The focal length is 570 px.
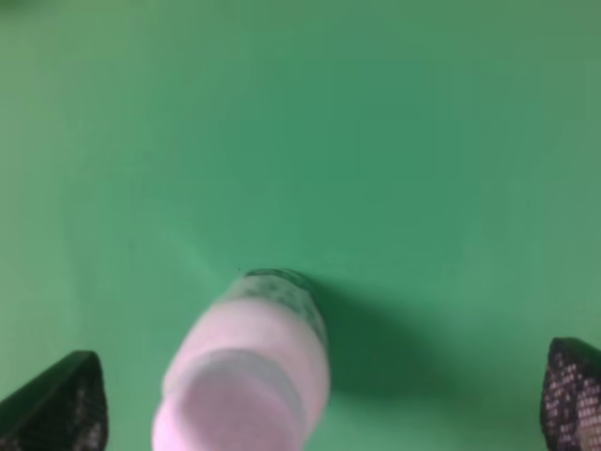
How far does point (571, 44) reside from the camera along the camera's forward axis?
31.4 cm

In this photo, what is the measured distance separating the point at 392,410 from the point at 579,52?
0.220 m

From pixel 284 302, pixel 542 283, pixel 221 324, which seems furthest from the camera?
pixel 542 283

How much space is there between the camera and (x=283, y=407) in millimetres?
170

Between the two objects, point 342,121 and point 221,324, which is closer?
point 221,324

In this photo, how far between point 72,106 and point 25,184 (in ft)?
0.164

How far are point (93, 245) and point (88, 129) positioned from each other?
0.210ft

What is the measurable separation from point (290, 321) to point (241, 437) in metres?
0.057

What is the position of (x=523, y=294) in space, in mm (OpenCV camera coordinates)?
(120, 37, 313)

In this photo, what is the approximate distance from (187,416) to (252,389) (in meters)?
0.019

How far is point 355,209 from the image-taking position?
31.4cm

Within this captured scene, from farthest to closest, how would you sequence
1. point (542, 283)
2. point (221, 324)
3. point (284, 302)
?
point (542, 283) > point (284, 302) > point (221, 324)

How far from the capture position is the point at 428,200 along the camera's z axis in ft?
1.029

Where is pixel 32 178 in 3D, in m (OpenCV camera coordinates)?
(-0.148, -0.026, 0.317)

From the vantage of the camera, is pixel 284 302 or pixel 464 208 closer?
pixel 284 302

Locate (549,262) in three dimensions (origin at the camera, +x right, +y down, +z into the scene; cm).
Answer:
(13.4, 1.9, 31.3)

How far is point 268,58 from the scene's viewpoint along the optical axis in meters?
0.315

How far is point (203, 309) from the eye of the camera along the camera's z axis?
0.316 metres

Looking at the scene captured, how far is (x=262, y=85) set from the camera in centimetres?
31.5

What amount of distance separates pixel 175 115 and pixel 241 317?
0.502 feet

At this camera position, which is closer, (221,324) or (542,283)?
(221,324)

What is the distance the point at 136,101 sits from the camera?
0.316m

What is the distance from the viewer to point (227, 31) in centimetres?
31.6
